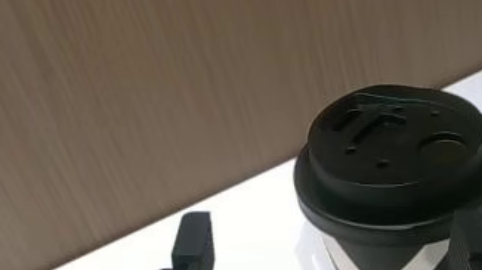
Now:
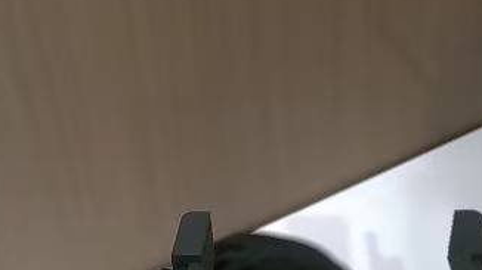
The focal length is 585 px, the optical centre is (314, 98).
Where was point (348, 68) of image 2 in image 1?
out of view
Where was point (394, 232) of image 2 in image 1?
out of view
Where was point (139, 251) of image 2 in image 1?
[277, 133]
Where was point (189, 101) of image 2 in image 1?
out of view
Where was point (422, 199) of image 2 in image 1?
out of view
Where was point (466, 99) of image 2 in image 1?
out of view
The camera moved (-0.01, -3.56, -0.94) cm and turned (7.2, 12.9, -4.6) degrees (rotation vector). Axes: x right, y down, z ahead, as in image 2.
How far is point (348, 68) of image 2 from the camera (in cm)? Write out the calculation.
Match in image 1: out of view, so can't triangulate
Depth: about 47.9 cm
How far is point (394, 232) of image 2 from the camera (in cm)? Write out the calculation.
Match in image 1: out of view, so can't triangulate
Depth: about 47.1 cm
